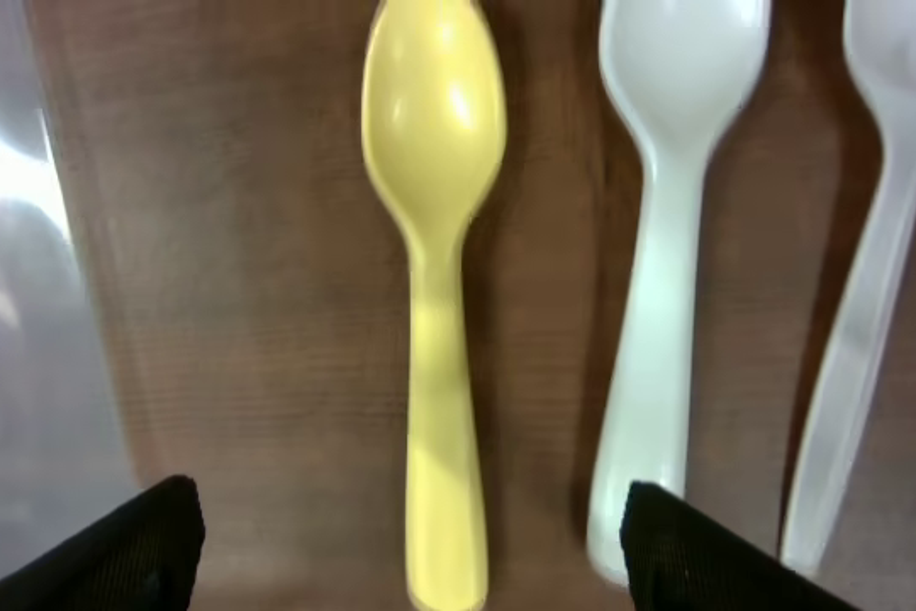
From the wrist cam's point of view, where is the spoon at (681,44) relative to the gripper's aim, horizontally and vertically?

right by 5.6 centimeters; up by 7.3 centimeters

If the hand keeps moving straight where it points, how far until the fingertips are level with the spoon at (681,44)?

5.5 centimeters

